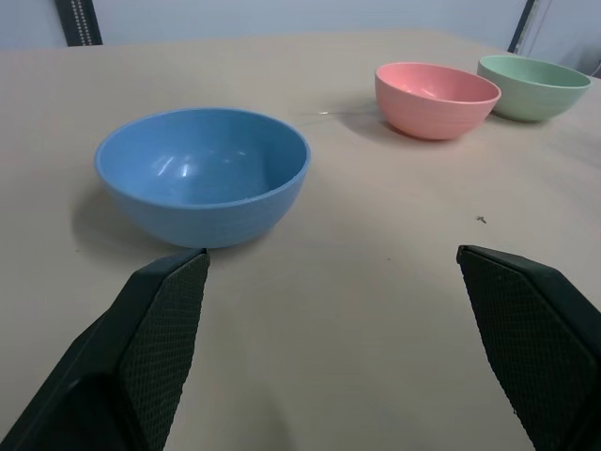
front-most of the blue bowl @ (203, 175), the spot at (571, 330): spot at (571, 330)
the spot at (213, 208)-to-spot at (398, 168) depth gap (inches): 6.2
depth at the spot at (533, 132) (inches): 17.2
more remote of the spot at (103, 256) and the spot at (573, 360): spot at (103, 256)
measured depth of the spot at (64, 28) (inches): 28.3
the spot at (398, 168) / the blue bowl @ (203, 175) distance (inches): 7.0
